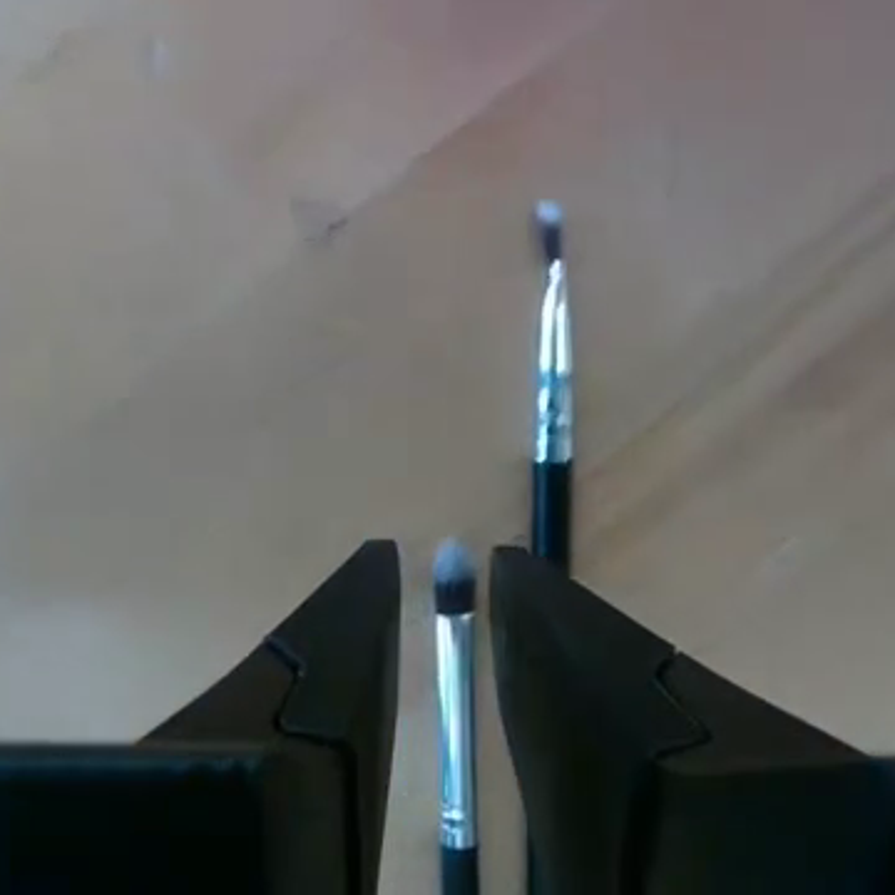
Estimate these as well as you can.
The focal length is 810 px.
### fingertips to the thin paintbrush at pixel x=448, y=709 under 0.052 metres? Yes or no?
Yes

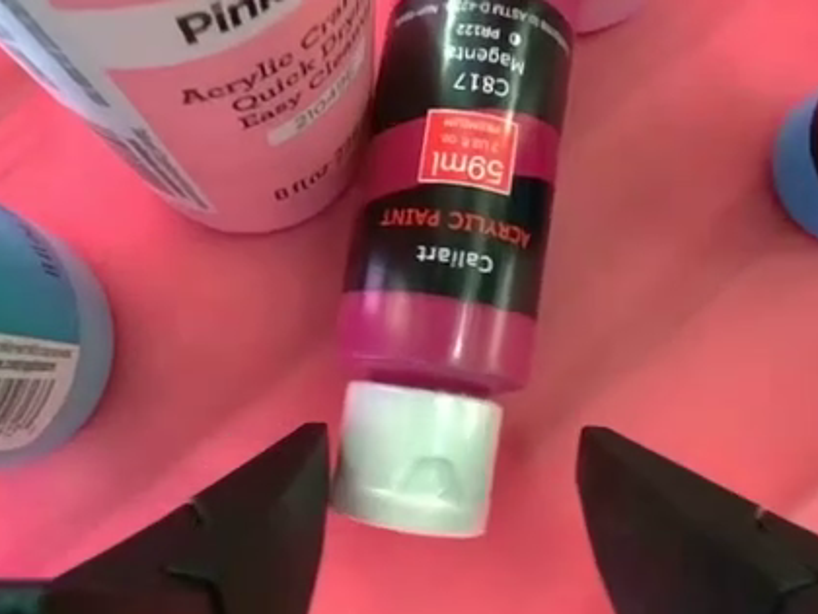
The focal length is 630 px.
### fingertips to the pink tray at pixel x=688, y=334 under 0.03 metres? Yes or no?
No

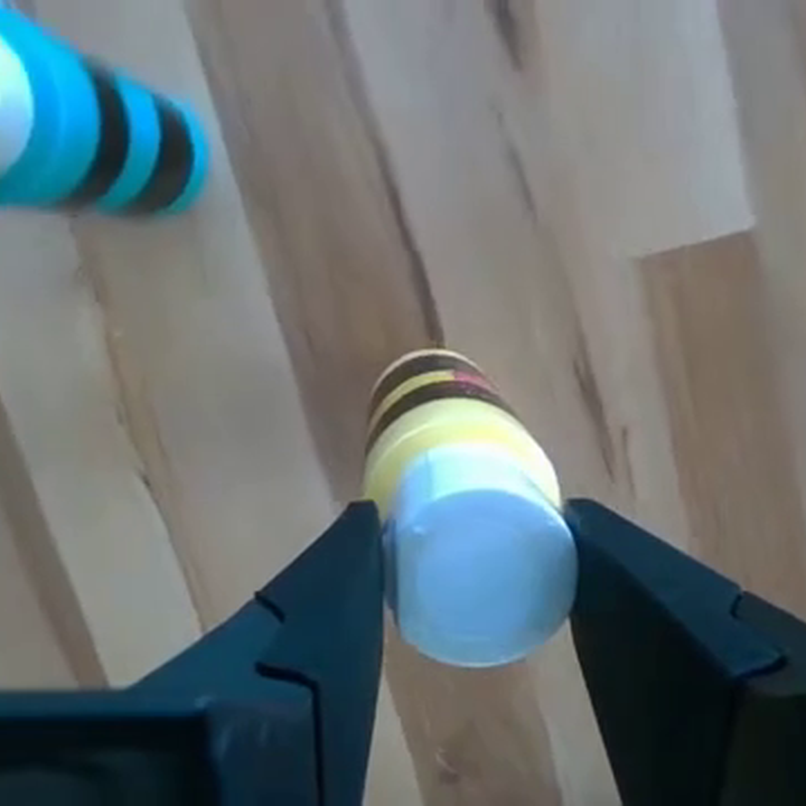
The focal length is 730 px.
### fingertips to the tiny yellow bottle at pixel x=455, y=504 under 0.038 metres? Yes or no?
Yes

